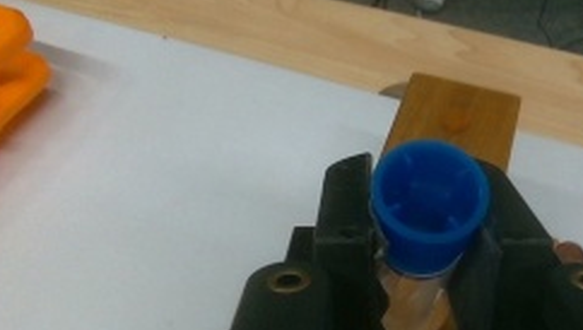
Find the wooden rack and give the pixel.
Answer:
(451, 121)

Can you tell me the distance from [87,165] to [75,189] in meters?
0.015

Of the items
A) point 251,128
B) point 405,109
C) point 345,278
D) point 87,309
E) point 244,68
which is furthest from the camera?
point 244,68

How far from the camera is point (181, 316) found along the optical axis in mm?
213

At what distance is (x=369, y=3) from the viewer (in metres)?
1.391

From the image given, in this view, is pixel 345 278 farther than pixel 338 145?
No

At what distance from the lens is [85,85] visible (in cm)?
30.3

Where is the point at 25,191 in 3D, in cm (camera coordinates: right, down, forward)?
(-12.3, 1.3, 26.1)

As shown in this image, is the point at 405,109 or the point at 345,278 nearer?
the point at 345,278

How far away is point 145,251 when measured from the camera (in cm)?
23.3

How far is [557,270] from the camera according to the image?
6.8 cm

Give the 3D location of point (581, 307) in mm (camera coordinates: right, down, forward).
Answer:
(36, 18, 60)

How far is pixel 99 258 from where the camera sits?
9.18 inches

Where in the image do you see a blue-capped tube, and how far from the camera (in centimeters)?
(430, 201), 8.7 centimeters

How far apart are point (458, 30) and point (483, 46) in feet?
0.072

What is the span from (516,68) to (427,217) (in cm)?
25.8

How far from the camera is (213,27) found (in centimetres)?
36.1

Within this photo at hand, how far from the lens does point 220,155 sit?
26.2 cm

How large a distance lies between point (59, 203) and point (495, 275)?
8.90 inches
